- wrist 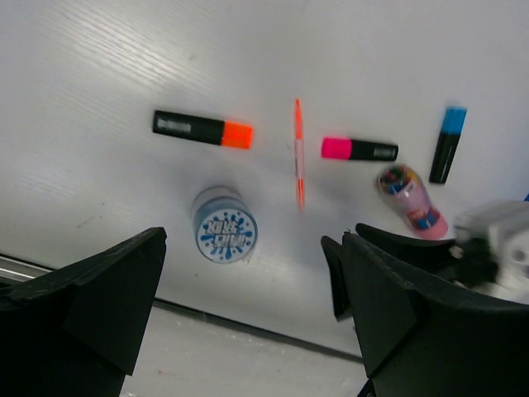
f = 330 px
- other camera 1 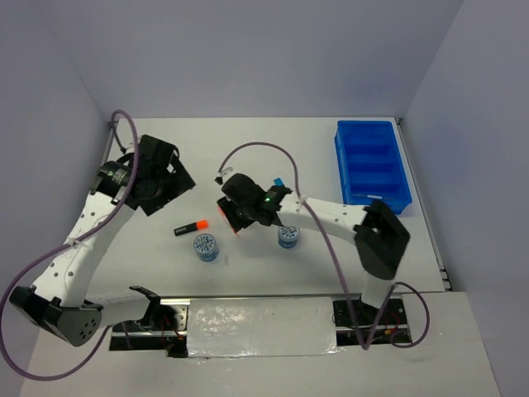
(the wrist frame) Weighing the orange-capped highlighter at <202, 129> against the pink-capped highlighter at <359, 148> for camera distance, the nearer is the orange-capped highlighter.
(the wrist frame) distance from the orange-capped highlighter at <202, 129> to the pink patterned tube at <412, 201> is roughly 0.271 m
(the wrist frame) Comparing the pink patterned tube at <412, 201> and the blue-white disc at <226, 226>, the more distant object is the pink patterned tube.
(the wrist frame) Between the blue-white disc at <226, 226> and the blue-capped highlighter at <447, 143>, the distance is 0.320 m.
